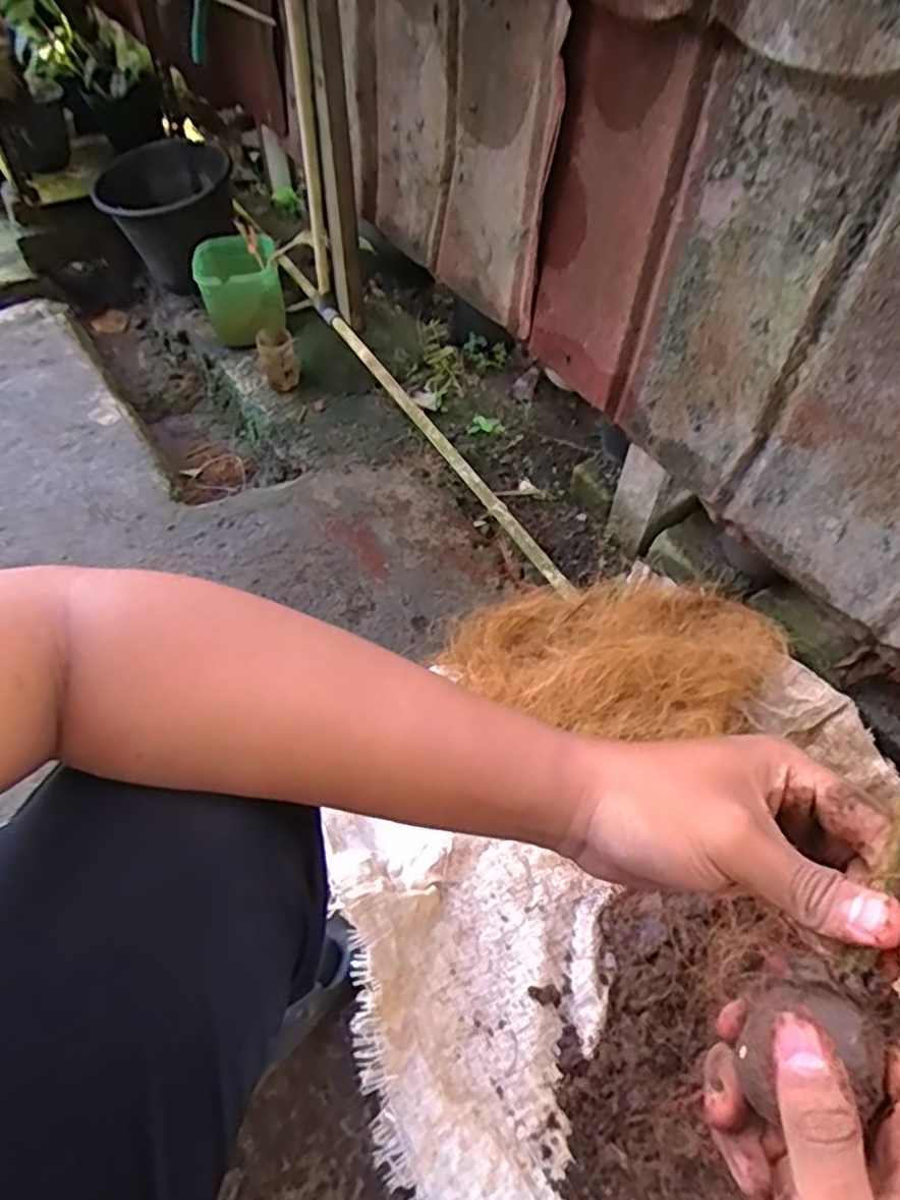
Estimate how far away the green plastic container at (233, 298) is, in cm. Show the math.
Endpoints: (238, 235), (238, 349)
Actual size: about 21.3 cm
Size in the image = 349 - 235 = 114 px
Focal length: about 700 px
Depth = focal length * actual size / size in the image = 700 * 21.3 / 114 = 130.8 cm
